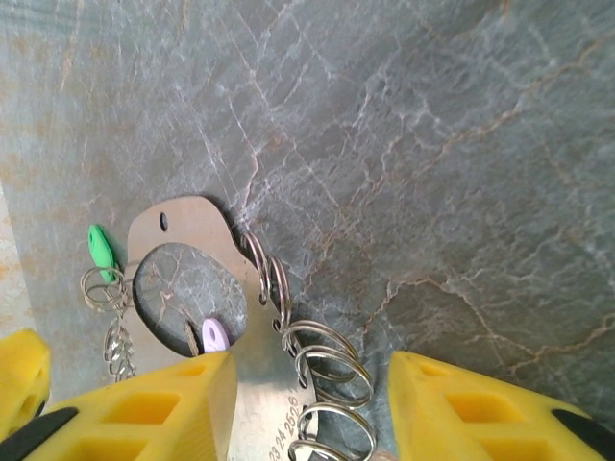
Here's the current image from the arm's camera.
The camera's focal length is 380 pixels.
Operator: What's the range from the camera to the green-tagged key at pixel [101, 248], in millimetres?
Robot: 232 mm
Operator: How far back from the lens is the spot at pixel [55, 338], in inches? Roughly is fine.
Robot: 16 in
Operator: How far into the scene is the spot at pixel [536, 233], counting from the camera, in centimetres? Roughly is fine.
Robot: 7 cm
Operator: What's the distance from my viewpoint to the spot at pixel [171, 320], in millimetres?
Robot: 186 mm
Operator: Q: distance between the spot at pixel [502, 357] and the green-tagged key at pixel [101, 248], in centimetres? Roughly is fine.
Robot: 23 cm
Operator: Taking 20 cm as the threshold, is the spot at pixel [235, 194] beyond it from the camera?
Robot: nope
